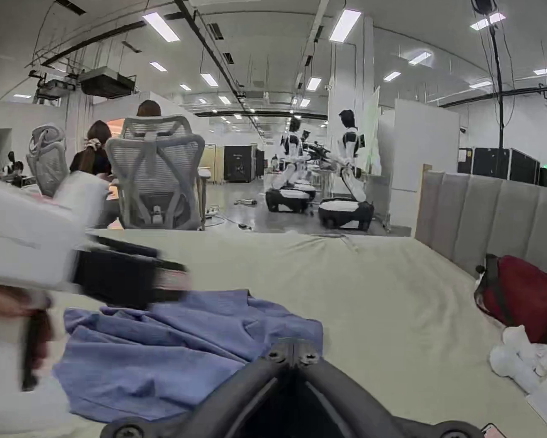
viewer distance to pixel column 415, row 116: 8.2ft
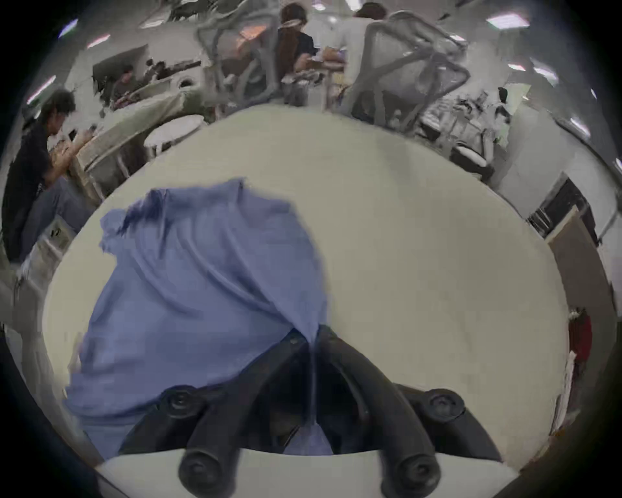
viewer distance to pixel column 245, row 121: 1.8ft
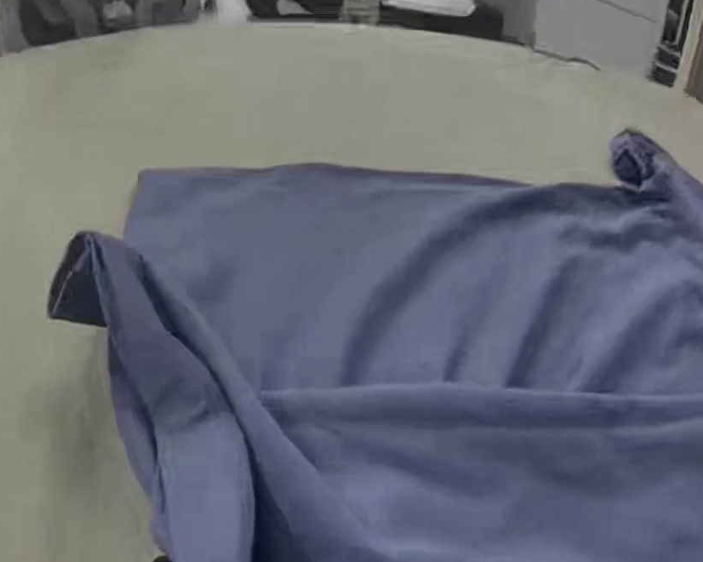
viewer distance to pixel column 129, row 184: 1.1ft
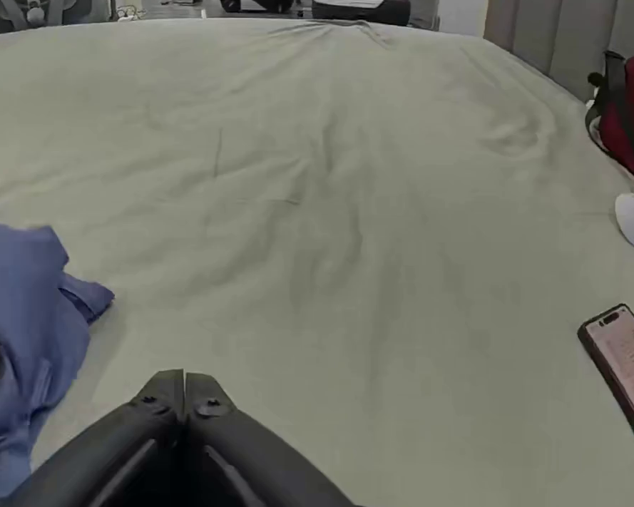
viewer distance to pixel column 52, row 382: 0.6ft
